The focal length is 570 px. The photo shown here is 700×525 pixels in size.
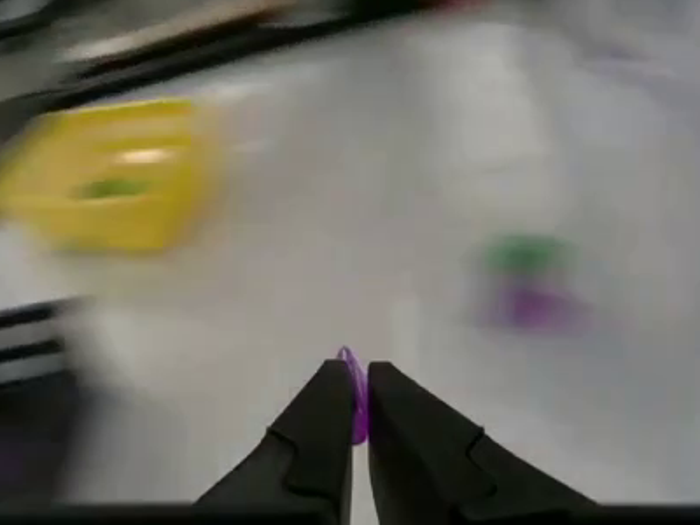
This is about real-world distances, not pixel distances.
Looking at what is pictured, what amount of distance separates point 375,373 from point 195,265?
0.284 meters

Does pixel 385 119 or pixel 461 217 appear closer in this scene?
pixel 461 217

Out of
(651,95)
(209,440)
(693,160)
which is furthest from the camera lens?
(651,95)

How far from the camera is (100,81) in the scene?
0.592 m

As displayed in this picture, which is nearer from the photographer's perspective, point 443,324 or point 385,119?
point 443,324

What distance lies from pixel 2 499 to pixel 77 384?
0.216 ft

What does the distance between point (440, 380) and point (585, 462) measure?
0.222ft

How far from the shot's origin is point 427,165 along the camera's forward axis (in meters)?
0.369

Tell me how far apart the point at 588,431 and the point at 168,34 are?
59.6cm

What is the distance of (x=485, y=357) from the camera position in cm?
26.2

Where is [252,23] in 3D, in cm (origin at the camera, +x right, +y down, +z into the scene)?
(-10.0, -24.3, 58.0)

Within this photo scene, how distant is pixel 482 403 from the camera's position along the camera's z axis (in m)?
0.247

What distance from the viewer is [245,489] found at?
59 millimetres

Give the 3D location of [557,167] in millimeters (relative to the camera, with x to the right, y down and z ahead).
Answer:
(118, -54, 337)

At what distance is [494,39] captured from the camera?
1.487 feet

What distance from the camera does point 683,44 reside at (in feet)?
1.265

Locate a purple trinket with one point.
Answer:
(359, 424)

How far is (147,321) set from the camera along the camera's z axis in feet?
1.107
